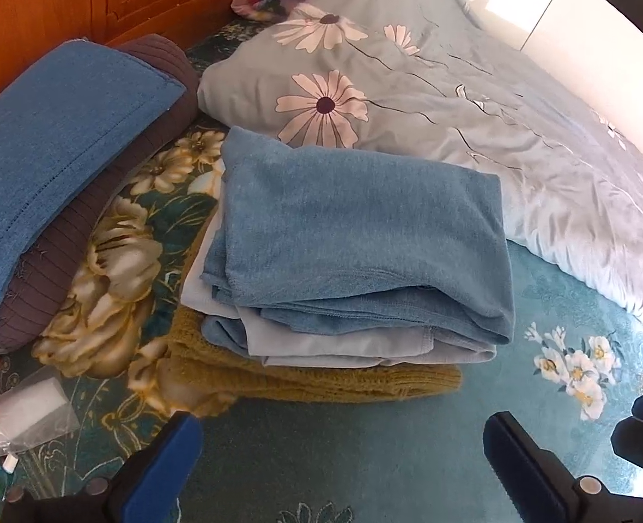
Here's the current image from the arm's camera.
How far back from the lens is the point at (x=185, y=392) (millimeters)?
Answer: 270 millimeters
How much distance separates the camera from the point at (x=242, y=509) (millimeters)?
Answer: 221 millimeters
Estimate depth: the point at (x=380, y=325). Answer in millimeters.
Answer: 228 millimeters
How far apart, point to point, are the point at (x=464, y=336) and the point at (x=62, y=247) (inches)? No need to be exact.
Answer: 15 inches
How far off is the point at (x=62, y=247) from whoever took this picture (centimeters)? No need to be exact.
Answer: 26 centimeters
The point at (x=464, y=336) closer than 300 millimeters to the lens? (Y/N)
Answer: Y
